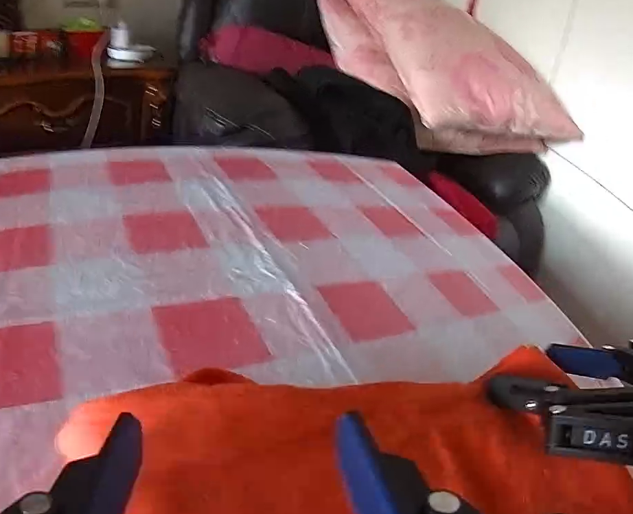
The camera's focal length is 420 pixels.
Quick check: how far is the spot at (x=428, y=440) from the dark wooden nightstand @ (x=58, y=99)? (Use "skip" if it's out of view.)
about 101.3cm

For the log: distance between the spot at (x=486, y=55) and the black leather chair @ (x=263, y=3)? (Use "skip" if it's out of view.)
about 57.9cm

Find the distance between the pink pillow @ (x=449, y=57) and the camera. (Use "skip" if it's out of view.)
about 80.6cm

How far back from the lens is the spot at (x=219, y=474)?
about 12.6cm

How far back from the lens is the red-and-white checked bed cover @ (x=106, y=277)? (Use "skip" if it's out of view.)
about 24.8cm

